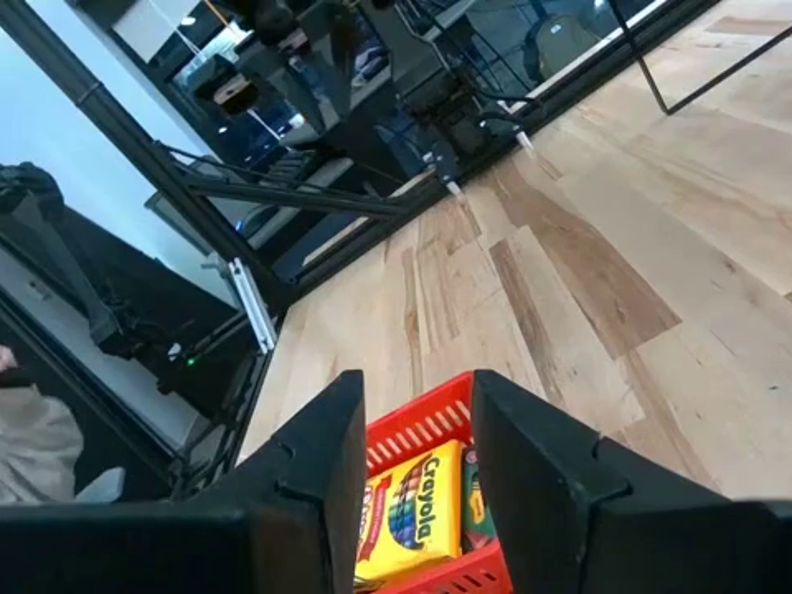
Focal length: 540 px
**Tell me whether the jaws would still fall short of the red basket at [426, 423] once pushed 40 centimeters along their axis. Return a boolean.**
False

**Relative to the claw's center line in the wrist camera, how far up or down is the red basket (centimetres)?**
Down: 11.9 centimeters.

